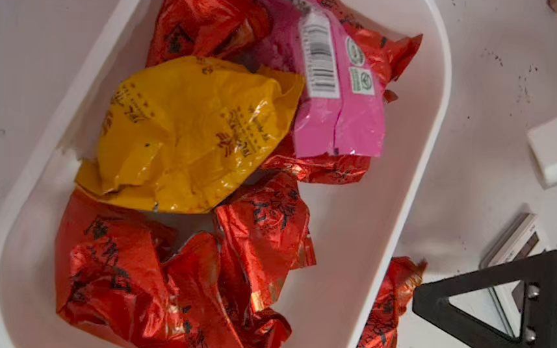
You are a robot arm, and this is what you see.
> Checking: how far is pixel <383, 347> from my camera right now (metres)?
That's 0.263 metres.
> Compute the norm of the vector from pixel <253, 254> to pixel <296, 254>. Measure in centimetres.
Just about 3.0 centimetres.
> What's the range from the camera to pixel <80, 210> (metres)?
Approximately 0.190 metres.
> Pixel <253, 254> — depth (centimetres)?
20.2 centimetres from the camera.
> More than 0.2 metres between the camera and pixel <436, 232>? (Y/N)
Y.
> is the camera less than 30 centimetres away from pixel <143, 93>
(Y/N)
Y.
